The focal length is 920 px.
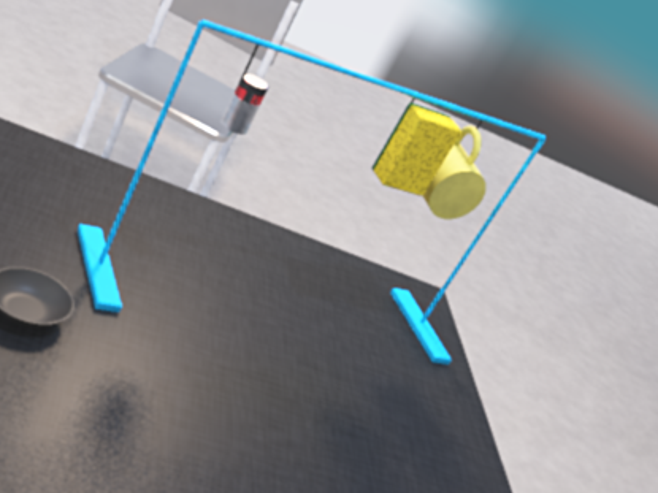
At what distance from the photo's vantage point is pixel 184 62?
1.004 meters

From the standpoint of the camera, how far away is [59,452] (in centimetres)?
86.2

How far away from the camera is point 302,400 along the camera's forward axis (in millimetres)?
1112

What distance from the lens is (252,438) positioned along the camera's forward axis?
3.318 ft

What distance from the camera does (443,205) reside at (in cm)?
121.1

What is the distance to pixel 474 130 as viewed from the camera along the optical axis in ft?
3.937

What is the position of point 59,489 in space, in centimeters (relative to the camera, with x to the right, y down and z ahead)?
(-24.6, 22.1, 82.6)

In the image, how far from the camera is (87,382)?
37.77 inches

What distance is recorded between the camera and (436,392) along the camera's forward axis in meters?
1.273

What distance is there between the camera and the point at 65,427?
892 millimetres
